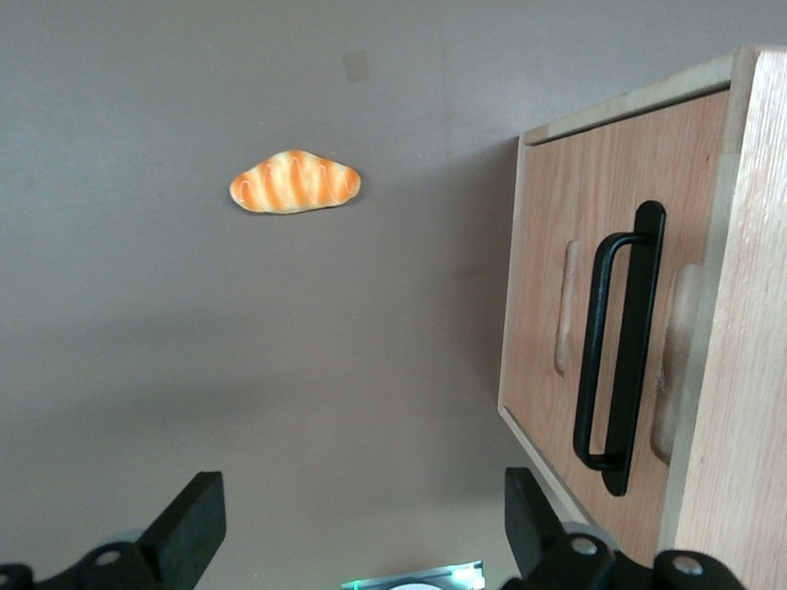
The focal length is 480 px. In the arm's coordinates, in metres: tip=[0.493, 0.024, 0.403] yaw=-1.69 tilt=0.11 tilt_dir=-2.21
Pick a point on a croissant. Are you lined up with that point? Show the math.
Croissant: at (296, 181)
Where the gripper would land: (351, 272)
Gap right in the picture ≈ -0.053 m
Gap up in the picture ≈ 0.102 m
Picture right, in the arm's axes = (cos(yaw), sin(yaw)) = (cos(-1.69), sin(-1.69)) = (-0.119, -0.993)
Picture up, in the arm's axes = (-sin(yaw), cos(yaw)) = (0.993, -0.119)
Move = gap right × picture right + gap up × picture up = -0.053 × (-0.119, -0.993) + 0.102 × (0.993, -0.119) = (0.108, 0.040) m
Target = tip + move = (0.493, 0.024) + (0.108, 0.040) = (0.601, 0.064) m
Distance to move = √(0.108² + 0.040²) = 0.115 m
Lined up (within 0.02 m)? 0.115 ≥ 0.02, so no
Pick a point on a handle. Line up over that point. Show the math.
Handle: at (646, 240)
Where the gripper would land: (351, 272)
Gap right in the picture ≈ 0.186 m
Gap up in the picture ≈ 0.058 m
Picture right, in the arm's axes = (cos(yaw), sin(yaw)) = (cos(-1.69), sin(-1.69)) = (-0.119, -0.993)
Picture up, in the arm's axes = (-sin(yaw), cos(yaw)) = (0.993, -0.119)
Move = gap right × picture right + gap up × picture up = 0.186 × (-0.119, -0.993) + 0.058 × (0.993, -0.119) = (0.035, -0.192) m
Target = tip + move = (0.493, 0.024) + (0.035, -0.192) = (0.528, -0.168) m
Distance to move = √(0.035² + (-0.192)²) = 0.195 m
Lined up already (within 0.02 m)? 0.195 ≥ 0.02, so no
